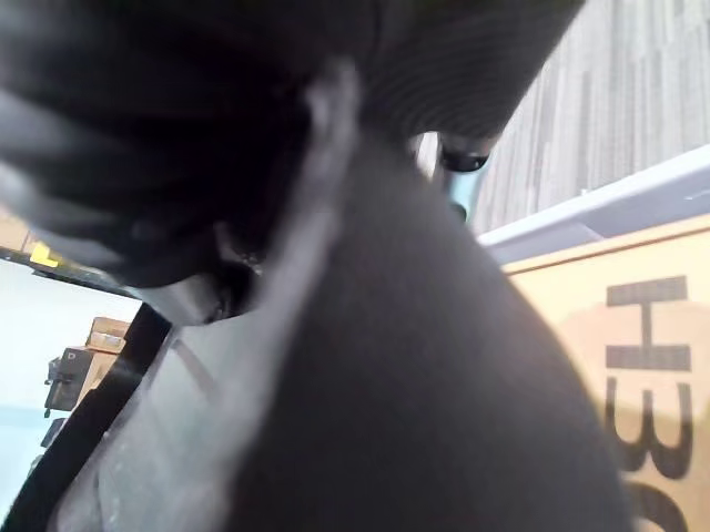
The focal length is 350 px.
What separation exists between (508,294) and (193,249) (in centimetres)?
7.7

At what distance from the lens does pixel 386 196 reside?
2.84 inches

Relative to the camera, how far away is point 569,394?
0.113 m

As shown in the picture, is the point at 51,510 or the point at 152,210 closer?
the point at 152,210

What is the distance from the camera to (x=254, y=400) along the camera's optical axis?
0.058 metres

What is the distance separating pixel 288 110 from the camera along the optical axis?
6.4 centimetres

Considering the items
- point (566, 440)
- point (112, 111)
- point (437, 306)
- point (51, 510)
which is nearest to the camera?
point (112, 111)

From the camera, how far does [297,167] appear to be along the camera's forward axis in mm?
69

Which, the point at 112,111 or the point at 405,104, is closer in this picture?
the point at 112,111

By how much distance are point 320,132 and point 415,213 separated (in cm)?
2.6

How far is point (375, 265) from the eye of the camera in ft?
0.216

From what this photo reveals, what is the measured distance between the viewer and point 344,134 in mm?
69

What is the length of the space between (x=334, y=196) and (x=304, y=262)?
0.046 ft

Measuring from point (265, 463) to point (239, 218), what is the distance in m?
0.045

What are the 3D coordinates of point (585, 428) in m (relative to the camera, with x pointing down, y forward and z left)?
(0.045, 0.110, -0.077)

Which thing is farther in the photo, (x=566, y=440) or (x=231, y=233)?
(x=566, y=440)

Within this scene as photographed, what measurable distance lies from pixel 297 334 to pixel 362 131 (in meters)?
0.042

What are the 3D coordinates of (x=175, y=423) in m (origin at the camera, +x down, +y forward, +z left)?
(0.031, 0.079, 0.037)

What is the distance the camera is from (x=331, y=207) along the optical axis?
2.58 inches

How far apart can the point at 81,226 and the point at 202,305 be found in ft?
0.096

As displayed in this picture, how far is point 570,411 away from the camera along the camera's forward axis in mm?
103

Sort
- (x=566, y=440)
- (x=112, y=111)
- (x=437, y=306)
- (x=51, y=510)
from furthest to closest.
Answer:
(x=51, y=510) > (x=566, y=440) > (x=437, y=306) > (x=112, y=111)

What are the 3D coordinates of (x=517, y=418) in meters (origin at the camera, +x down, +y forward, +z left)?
(0.028, 0.074, -0.038)
